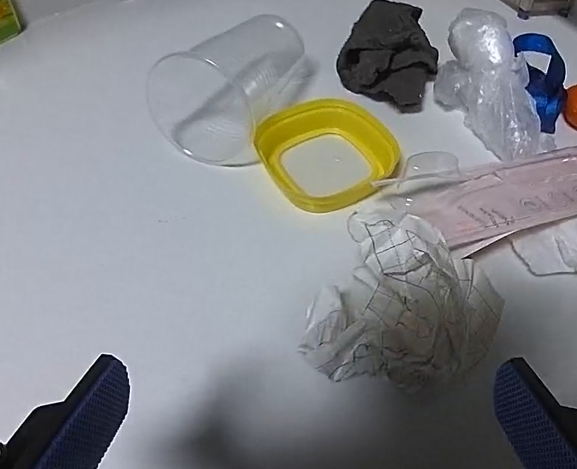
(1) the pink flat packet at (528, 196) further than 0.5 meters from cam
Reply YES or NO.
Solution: NO
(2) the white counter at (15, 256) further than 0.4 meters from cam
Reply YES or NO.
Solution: NO
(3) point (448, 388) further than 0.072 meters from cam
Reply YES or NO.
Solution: YES
